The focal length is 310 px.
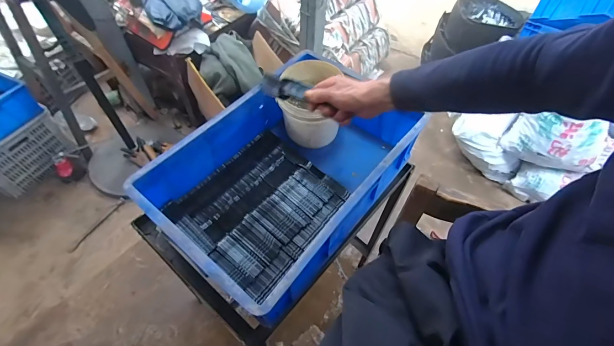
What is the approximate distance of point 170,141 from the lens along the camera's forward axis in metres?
1.624

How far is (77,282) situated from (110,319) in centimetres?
21.7

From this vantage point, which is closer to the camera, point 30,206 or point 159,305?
point 159,305

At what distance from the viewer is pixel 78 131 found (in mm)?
1497

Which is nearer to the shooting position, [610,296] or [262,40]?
[610,296]

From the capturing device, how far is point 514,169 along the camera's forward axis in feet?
4.988

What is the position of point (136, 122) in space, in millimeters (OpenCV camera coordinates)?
(-978, -287, 1774)

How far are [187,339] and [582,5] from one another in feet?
6.397

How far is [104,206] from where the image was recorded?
1.425 m

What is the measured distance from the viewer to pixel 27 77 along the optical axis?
1.434 metres

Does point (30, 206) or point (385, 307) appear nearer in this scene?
point (385, 307)

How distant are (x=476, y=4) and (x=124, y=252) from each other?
2.133m

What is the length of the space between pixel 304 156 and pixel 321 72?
0.676 ft

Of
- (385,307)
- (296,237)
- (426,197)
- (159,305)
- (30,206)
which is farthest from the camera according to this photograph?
(30,206)

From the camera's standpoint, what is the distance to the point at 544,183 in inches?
55.79

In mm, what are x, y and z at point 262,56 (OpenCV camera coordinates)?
(-219, -575, 1523)

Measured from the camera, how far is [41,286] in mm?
1202

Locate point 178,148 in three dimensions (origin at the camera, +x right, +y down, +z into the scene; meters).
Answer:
(-0.246, -0.046, 0.590)

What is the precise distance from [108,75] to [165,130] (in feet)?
1.208

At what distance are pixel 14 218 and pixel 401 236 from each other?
173.3 centimetres

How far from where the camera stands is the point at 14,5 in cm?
113.2

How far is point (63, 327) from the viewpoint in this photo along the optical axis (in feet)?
3.651

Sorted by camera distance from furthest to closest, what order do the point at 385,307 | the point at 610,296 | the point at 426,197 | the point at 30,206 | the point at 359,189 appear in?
the point at 30,206, the point at 359,189, the point at 426,197, the point at 385,307, the point at 610,296
